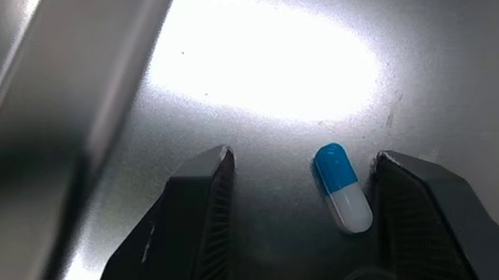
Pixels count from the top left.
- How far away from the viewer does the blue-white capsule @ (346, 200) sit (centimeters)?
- Around 10.2 centimeters.
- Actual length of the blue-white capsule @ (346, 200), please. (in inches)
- Around 0.9 inches.
